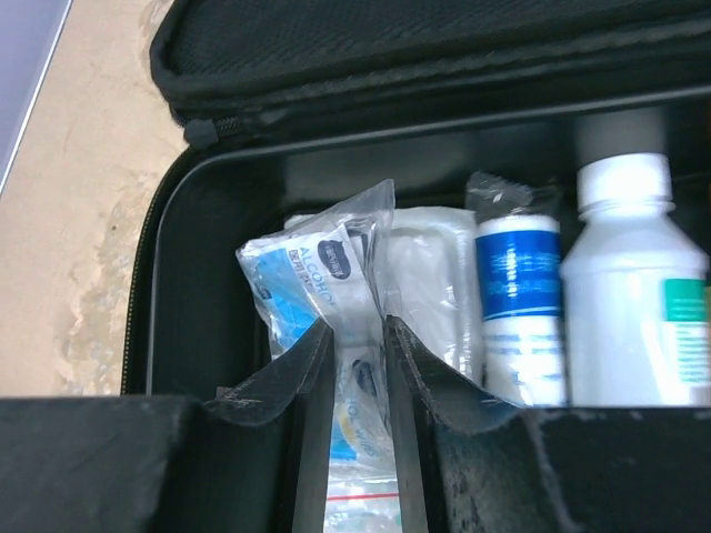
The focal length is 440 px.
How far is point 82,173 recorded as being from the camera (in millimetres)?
291

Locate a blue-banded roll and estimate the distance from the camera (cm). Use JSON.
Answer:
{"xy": [517, 301], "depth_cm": 16.6}

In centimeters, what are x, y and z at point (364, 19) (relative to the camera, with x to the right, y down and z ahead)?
(0.0, -8.0, 13.7)

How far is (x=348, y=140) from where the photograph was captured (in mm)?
146

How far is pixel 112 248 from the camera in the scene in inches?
10.89

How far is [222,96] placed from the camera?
14.4cm

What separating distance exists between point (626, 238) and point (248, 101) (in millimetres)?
137

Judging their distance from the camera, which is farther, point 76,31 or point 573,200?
point 76,31

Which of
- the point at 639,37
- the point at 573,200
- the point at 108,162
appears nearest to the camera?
the point at 639,37

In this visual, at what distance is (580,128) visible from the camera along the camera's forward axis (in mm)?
136

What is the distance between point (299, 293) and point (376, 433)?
5.7 centimetres

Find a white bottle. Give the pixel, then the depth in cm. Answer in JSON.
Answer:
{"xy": [633, 301], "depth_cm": 14.3}

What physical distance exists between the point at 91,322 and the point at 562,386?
27.3 cm

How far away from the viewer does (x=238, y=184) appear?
17.6 centimetres

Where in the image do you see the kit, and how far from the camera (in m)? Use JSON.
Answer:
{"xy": [212, 255], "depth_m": 0.193}

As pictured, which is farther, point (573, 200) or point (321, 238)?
point (573, 200)

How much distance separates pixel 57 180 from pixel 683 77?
1.147 ft

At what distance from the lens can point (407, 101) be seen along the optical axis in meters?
0.135

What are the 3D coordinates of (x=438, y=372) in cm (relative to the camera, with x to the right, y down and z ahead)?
(1.6, 2.1, 9.2)

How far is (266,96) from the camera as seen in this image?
141 millimetres
